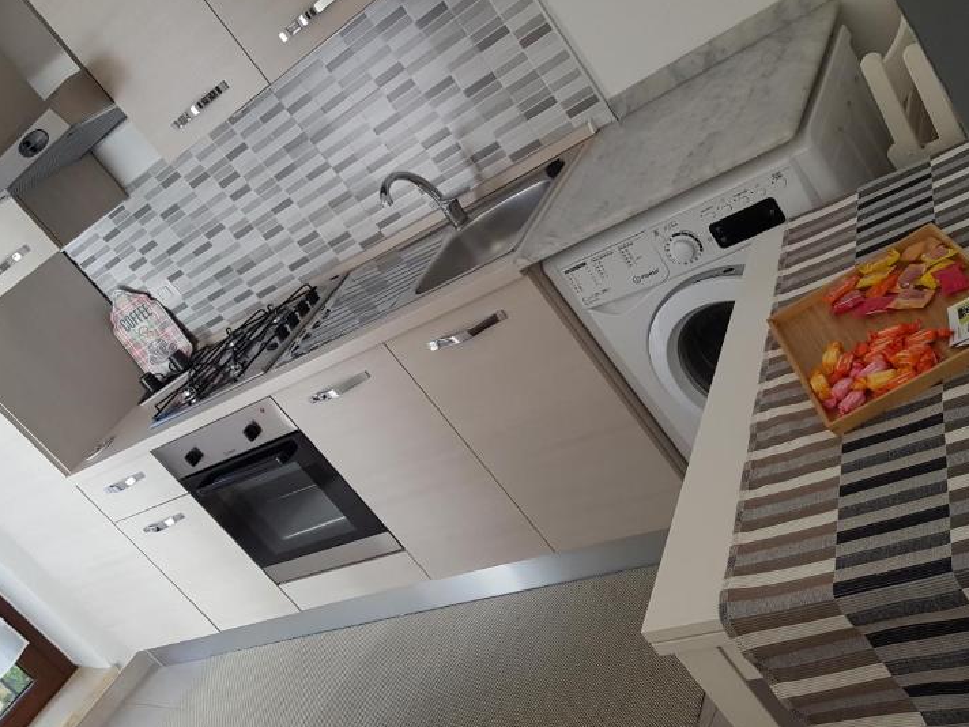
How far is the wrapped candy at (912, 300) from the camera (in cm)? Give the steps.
Edge pixels: (892, 299), (931, 299)
Actual size: about 4.7 cm
Apparent size = 931 - 892 = 39 px
Focal length: about 1030 px
Distance from the camera = focal length * actual size / apparent size = 1030 * 4.7 / 39 = 124.1 cm
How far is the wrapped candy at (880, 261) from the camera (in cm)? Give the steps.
Edge pixels: (863, 274), (899, 251)
Actual size: about 5.7 cm
Apparent size = sqrt((899 - 863)^2 + (274 - 251)^2) = 43 px
Distance from the camera = focal length * actual size / apparent size = 1030 * 5.7 / 43 = 136.5 cm
